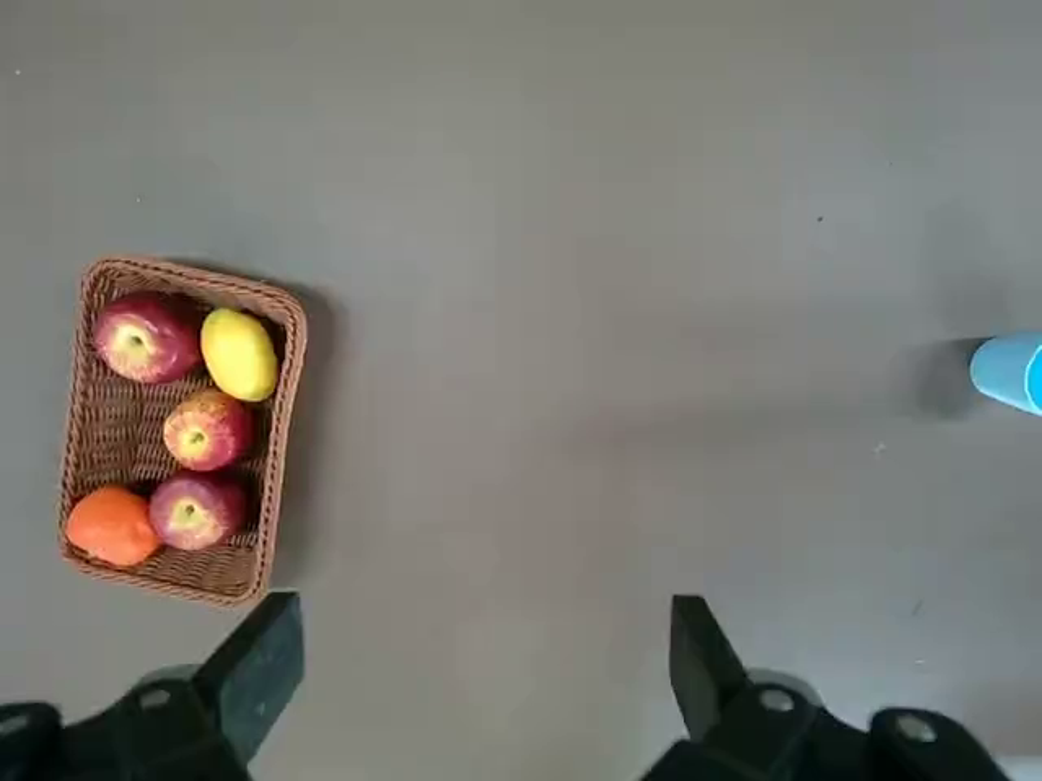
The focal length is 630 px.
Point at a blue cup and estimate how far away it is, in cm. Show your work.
Location: (1013, 370)
Edge pixels: (1005, 335), (1005, 404)
Apparent span = 404 - 335 = 69 px
Real span: about 6.1 cm
Depth = focal length * real span / apparent span = 630 * 6.1 / 69 = 55.7 cm
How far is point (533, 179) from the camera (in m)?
0.569
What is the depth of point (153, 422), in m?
0.600
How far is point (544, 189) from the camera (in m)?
0.570
